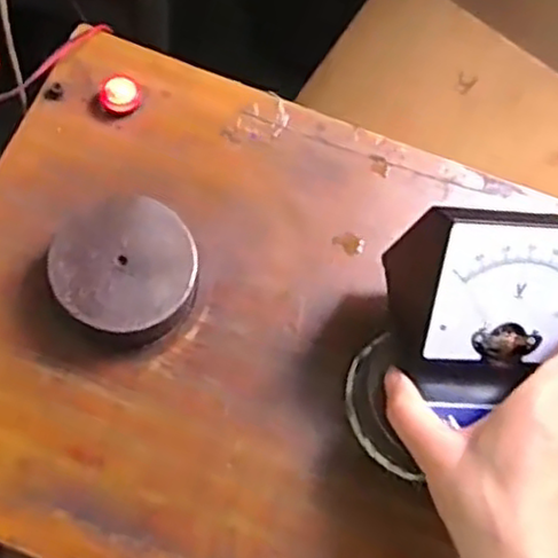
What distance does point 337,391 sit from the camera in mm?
484

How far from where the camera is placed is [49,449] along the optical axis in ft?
1.461

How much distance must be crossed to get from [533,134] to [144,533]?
82.7 cm

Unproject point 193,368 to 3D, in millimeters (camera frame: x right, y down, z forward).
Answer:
(-57, 57, 474)

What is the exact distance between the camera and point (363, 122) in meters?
1.127

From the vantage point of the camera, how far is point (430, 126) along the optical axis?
43.33 inches

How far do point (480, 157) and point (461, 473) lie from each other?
2.539 feet

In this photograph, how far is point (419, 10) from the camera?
1.072 metres

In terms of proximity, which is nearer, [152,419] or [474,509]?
[474,509]

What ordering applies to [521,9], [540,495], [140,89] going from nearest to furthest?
[540,495]
[140,89]
[521,9]

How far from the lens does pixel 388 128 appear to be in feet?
3.675

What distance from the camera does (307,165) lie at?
21.39 inches

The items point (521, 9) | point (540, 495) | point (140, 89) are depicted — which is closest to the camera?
point (540, 495)

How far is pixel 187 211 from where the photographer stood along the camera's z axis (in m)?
0.514

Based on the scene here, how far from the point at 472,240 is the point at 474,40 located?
0.743m

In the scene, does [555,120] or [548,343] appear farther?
[555,120]

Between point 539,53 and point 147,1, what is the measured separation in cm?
59.7

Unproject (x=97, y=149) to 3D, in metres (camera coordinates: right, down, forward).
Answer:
(-0.132, -0.094, 0.517)

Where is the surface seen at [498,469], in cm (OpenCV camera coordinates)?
(10.4, 9.2, 38.0)

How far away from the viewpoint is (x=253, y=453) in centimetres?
46.1

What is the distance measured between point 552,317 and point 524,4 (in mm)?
737

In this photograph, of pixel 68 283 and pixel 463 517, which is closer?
pixel 463 517

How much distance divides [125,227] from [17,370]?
115mm
